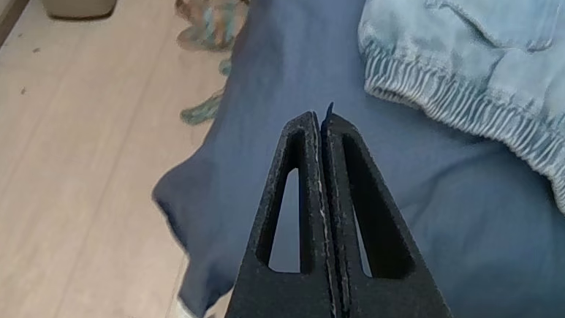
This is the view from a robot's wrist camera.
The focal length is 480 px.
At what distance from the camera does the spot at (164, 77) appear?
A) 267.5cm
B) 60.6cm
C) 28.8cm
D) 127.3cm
D) 127.3cm
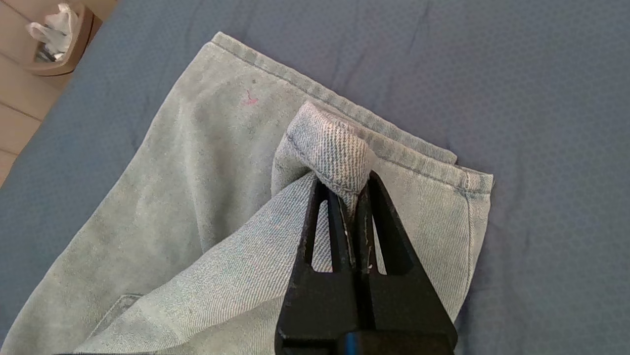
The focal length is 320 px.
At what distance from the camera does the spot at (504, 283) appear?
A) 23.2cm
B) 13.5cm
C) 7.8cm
A) 23.2cm
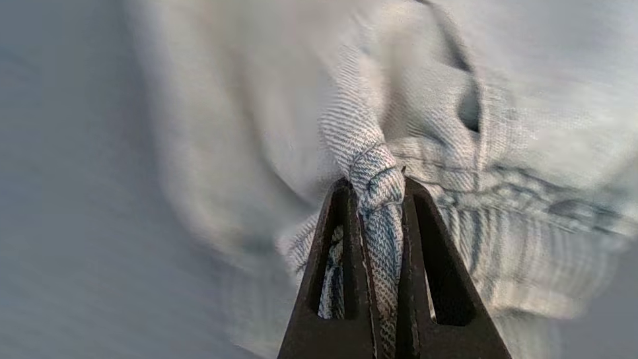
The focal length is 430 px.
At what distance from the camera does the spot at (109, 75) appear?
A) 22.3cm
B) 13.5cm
A) 22.3cm
